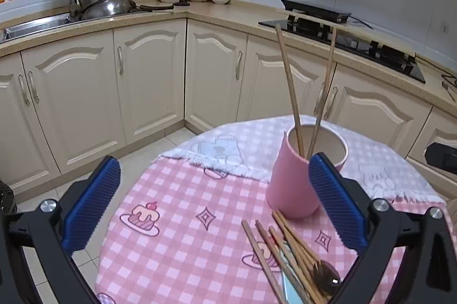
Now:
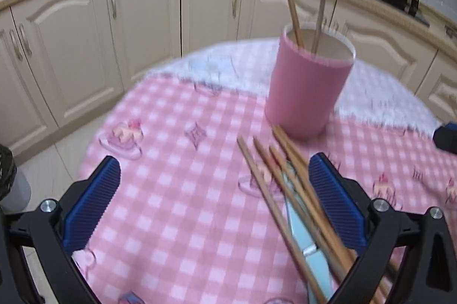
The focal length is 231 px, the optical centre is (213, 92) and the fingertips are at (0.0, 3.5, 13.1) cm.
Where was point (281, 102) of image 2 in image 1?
[281, 192]
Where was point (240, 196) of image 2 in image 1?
[244, 270]
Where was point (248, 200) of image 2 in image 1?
[250, 273]
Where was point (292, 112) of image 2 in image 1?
[289, 199]
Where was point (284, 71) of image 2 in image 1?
[285, 168]
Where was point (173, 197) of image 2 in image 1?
[188, 270]
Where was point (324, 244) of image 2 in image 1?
out of view
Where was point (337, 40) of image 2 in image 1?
[333, 133]
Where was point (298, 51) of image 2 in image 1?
[298, 153]
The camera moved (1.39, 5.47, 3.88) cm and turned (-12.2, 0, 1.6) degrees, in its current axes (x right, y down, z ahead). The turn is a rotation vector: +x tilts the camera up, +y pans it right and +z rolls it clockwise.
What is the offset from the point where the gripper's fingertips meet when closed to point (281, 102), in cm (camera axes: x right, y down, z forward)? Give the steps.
Match in image 1: (281, 192)
Lens distortion: too large to triangulate
Estimated depth ≈ 24.1 cm
Right of the camera ≈ 7.4 cm
Down from the camera ≈ 1.1 cm
From the fingertips = (right, down, depth) − fingertips = (7.4, 1.1, 24.1) − (0.0, 3.5, 13.1) = (7.4, -2.4, 11.0) cm
Would the fingertips close on that exact spot? no
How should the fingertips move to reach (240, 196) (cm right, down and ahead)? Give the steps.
Match in image 1: (244, 270)
Lens distortion: too large to triangulate
Estimated depth ≈ 19.9 cm
Right of the camera ≈ 2.5 cm
Down from the camera ≈ 9.8 cm
From the fingertips = (right, down, depth) − fingertips = (2.5, 9.8, 19.9) − (0.0, 3.5, 13.1) = (2.5, 6.3, 6.8) cm
Would the fingertips close on that exact spot? no
